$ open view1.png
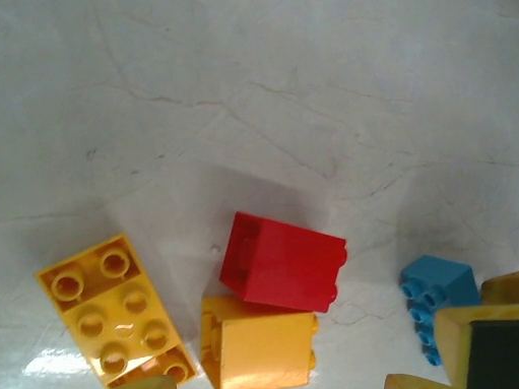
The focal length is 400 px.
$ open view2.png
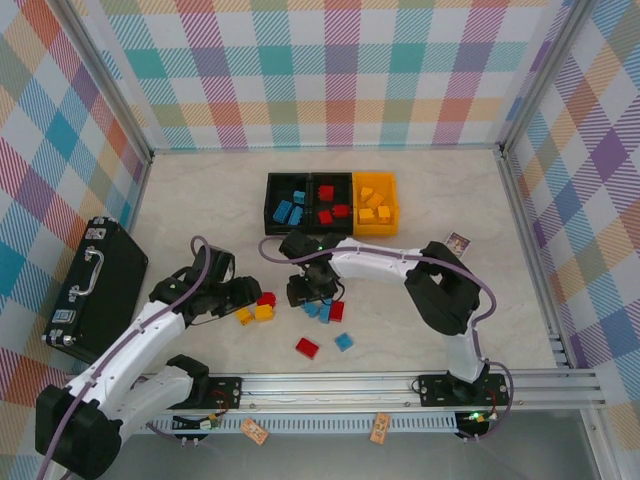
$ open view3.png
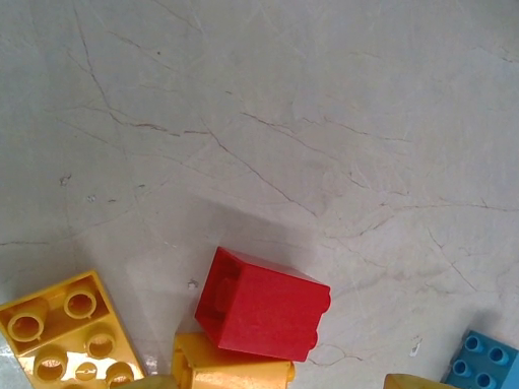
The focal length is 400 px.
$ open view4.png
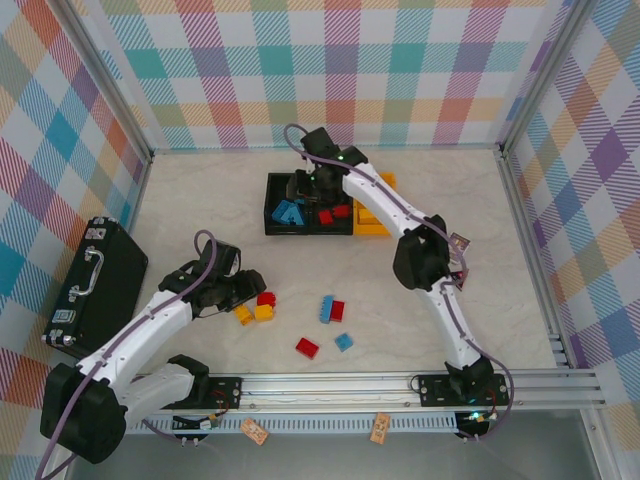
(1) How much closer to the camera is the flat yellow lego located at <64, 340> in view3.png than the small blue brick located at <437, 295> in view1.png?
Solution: 6.7 cm.
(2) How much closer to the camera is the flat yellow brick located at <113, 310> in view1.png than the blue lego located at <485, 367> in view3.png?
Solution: 8.7 cm.
